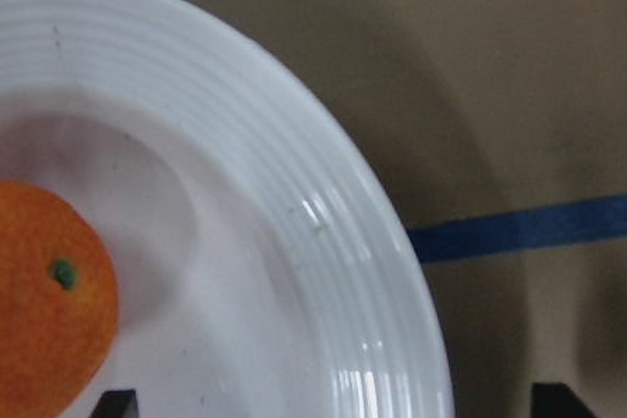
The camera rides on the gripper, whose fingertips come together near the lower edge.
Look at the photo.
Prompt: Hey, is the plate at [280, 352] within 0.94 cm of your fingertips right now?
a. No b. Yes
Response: a

